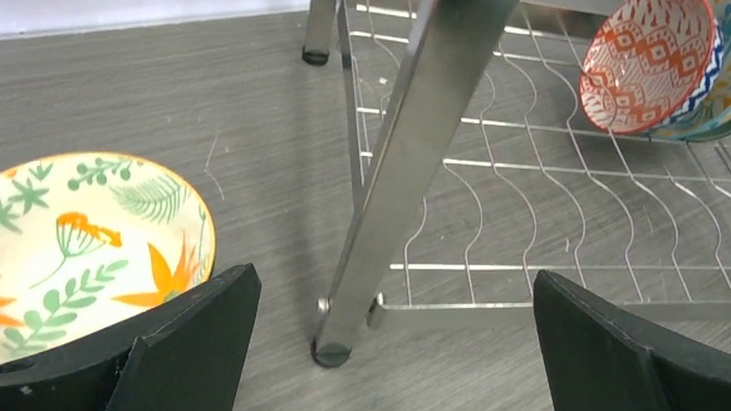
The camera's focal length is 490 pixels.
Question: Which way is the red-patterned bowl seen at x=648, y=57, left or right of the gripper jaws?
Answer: Right, I think.

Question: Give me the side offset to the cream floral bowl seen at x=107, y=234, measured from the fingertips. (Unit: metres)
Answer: Roughly 0.160 metres left.

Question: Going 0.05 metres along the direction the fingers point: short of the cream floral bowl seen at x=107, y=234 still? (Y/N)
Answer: Y

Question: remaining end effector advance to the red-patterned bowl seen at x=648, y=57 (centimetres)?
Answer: 29.8 centimetres from the fingertips.

